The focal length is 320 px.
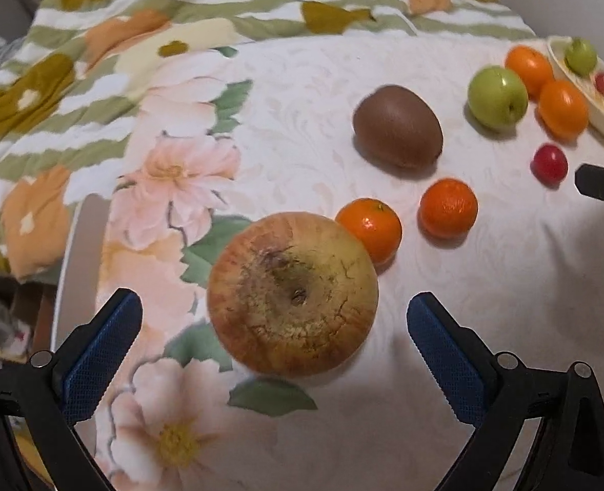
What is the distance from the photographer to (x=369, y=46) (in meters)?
0.27

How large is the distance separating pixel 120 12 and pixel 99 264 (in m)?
0.80

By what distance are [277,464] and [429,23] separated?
92.2cm

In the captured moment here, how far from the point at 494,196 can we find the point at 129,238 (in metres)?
0.25

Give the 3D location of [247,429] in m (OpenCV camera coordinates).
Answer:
(-0.025, 0.096, 0.142)

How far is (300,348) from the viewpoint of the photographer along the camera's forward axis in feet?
0.36

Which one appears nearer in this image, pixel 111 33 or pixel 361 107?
pixel 361 107

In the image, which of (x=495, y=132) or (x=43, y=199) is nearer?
(x=495, y=132)

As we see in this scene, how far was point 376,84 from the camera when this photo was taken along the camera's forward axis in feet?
0.80

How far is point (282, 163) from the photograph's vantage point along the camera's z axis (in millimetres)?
209

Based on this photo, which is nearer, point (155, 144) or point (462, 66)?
point (155, 144)

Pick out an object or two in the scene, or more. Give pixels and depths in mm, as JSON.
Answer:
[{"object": "large yellow-red apple", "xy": [293, 301], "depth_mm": 115}]

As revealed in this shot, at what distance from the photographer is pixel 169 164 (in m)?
0.21

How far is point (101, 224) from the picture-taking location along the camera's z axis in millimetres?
173

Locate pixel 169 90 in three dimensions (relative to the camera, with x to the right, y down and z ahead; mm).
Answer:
(-121, -140, 246)

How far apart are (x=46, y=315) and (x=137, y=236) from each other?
0.68m

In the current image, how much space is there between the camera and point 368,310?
12.1 centimetres

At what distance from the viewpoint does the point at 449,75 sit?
251 millimetres
